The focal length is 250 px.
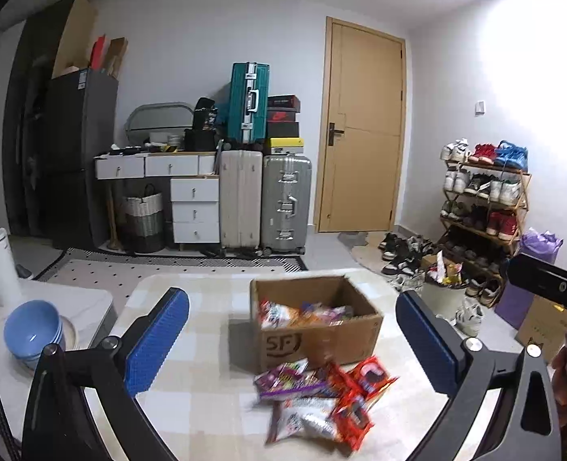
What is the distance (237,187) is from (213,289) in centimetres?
146.0

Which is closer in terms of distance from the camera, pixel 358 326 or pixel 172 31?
pixel 358 326

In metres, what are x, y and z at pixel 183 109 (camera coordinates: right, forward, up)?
(-1.020, 2.138, 1.208)

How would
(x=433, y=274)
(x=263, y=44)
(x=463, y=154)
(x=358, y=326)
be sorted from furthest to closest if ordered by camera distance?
(x=263, y=44) → (x=463, y=154) → (x=433, y=274) → (x=358, y=326)

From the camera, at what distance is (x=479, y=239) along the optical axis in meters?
1.639

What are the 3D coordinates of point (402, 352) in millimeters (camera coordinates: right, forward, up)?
(258, 452, -273)

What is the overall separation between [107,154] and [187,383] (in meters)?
2.382

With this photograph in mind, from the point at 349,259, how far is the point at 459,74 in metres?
2.369

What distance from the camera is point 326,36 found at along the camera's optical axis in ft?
7.202

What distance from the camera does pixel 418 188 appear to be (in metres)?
2.700

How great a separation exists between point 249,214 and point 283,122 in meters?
0.868

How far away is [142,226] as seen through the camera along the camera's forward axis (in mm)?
2038

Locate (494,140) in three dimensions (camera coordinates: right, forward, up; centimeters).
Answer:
(190.9, 150.9, 78.9)

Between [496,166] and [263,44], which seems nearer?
[496,166]

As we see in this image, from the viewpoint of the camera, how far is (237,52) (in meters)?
2.100

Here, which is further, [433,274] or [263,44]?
[263,44]

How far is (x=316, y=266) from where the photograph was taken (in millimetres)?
2026

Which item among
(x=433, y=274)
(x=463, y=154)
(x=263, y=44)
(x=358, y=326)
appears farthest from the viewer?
(x=263, y=44)

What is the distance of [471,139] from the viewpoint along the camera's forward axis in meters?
1.802

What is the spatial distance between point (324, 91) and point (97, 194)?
263.5 cm

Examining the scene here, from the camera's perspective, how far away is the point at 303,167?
1.999 metres

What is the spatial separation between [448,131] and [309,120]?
158.0 centimetres

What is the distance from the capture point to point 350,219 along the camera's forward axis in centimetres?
294.5
